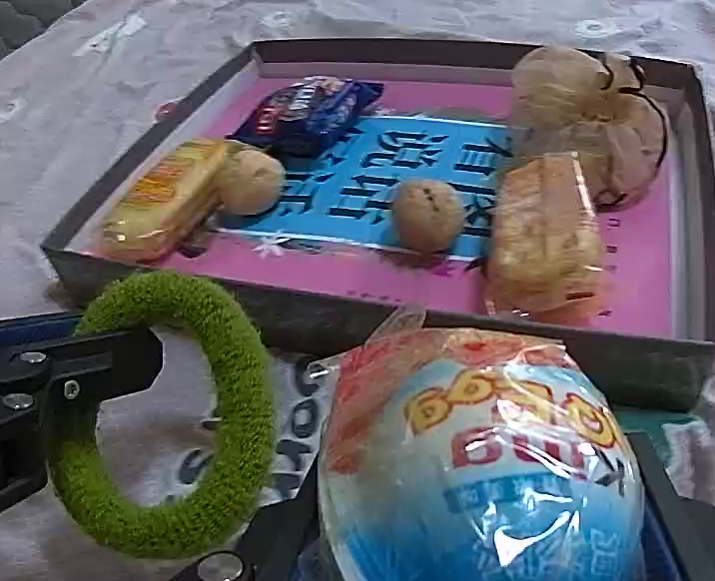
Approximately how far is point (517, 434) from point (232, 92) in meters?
0.383

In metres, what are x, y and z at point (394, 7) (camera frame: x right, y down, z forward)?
(0.024, -0.243, 0.490)

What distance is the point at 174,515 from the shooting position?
5.81 inches

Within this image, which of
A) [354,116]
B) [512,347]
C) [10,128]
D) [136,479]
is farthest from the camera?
[10,128]

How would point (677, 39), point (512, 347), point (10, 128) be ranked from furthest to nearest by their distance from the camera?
point (10, 128) → point (677, 39) → point (512, 347)

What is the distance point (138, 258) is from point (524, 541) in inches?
9.82

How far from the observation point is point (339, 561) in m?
0.077

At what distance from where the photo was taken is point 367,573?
7.5cm

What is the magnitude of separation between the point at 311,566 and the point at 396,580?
0.053ft

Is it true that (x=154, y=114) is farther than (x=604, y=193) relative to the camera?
Yes

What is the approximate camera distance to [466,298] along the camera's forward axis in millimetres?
243

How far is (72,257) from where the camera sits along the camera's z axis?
27.1 centimetres

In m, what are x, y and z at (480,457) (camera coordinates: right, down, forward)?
(0.016, 0.022, 0.077)

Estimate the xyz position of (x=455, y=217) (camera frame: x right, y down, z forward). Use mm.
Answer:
(41, -31, 254)

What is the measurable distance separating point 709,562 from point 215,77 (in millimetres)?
398

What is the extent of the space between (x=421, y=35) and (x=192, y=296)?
0.323m

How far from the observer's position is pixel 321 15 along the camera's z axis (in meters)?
0.492

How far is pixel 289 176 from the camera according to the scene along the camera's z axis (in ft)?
1.091

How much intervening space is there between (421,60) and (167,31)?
311 mm

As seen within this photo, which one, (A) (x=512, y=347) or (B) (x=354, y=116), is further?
(B) (x=354, y=116)

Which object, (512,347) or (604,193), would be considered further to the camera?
(604,193)

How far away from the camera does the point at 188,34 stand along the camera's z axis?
537mm

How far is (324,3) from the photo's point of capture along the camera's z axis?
0.523 metres
